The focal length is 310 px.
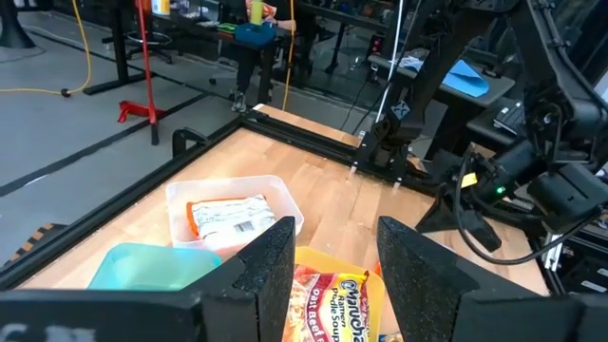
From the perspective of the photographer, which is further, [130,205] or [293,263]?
[130,205]

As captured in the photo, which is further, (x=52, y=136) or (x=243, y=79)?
(x=243, y=79)

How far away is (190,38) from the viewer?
11.218 feet

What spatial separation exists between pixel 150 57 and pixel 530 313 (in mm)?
3983

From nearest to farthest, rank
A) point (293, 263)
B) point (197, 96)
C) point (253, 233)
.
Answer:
point (293, 263) → point (253, 233) → point (197, 96)

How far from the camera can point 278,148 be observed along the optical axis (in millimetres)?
752

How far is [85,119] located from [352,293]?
8.167ft

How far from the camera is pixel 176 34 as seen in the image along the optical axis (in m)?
3.392

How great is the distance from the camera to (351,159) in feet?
2.470

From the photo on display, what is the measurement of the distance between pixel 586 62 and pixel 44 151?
446.3 cm

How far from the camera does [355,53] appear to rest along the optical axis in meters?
3.308

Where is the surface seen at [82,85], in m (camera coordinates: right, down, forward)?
(-1.868, -0.734, 2.530)

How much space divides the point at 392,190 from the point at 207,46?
3369 millimetres

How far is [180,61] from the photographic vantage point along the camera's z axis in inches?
135.54

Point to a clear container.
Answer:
(233, 218)

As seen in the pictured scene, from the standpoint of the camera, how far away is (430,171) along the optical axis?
0.786 m

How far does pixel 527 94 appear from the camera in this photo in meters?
0.409

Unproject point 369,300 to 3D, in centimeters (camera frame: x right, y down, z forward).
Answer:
(7.5, 15.1, 36.7)
